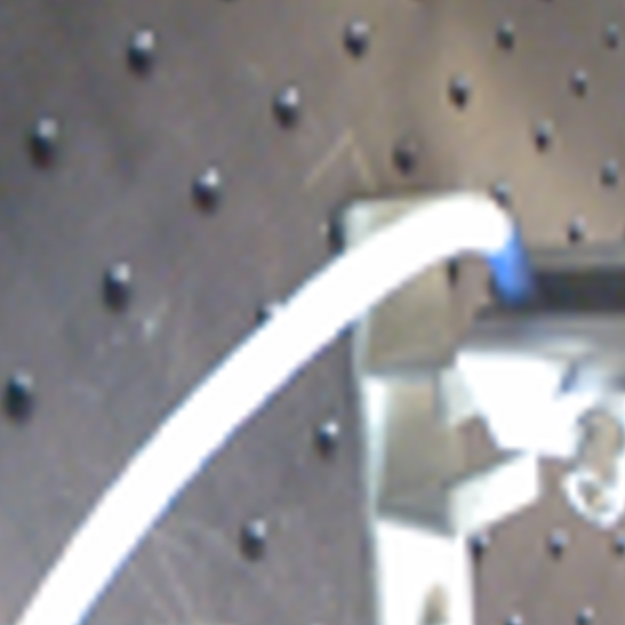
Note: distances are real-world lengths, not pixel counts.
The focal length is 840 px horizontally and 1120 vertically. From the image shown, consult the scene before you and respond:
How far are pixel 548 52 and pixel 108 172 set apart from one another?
13.8cm

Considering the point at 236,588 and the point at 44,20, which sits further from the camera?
the point at 236,588

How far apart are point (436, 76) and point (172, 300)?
84mm

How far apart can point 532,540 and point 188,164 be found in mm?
126

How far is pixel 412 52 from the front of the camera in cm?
19.9

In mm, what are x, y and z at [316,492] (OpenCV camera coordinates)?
(1, 29, 179)

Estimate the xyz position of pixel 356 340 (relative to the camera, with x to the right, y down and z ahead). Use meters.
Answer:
(0.010, 0.005, 0.187)

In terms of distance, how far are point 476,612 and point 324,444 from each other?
0.060 m

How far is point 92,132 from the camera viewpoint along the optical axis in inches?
5.92

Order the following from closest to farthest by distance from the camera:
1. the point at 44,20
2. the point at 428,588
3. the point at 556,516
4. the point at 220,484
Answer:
the point at 44,20
the point at 220,484
the point at 428,588
the point at 556,516

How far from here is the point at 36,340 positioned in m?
0.143

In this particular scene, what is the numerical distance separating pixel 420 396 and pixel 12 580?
0.320ft

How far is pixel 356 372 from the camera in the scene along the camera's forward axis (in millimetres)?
186

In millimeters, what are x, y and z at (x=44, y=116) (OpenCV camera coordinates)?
(-48, -27, 145)

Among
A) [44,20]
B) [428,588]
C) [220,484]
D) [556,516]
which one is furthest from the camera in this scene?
[556,516]

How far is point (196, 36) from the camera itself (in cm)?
16.4

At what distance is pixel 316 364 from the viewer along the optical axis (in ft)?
0.592

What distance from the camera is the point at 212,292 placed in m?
0.165

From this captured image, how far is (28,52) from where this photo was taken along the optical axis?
0.143 meters

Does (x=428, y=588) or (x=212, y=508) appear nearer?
(x=212, y=508)

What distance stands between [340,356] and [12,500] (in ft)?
0.250

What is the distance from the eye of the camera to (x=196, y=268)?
0.534ft

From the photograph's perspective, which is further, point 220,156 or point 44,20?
point 220,156
